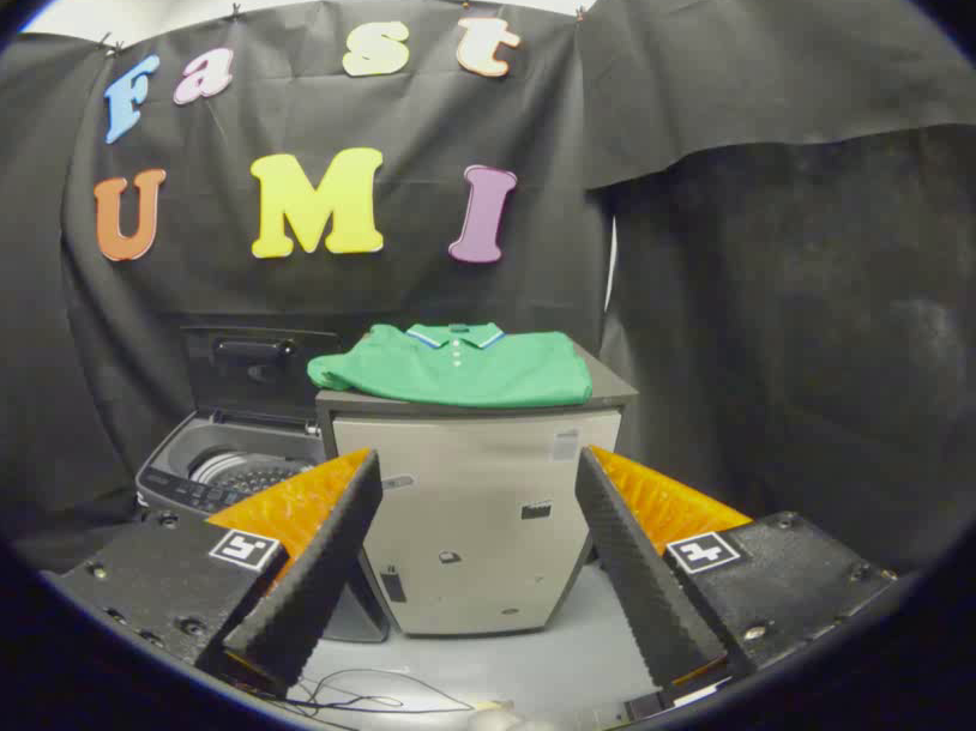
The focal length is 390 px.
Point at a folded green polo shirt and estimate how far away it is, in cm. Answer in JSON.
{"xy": [459, 368], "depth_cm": 51.4}
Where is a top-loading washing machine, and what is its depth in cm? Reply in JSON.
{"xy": [220, 469], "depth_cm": 55.9}
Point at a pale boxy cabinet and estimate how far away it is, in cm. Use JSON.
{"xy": [477, 515], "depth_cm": 48.6}
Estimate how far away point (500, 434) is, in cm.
45.4
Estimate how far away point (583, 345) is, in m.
1.09
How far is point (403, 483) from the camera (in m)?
0.46
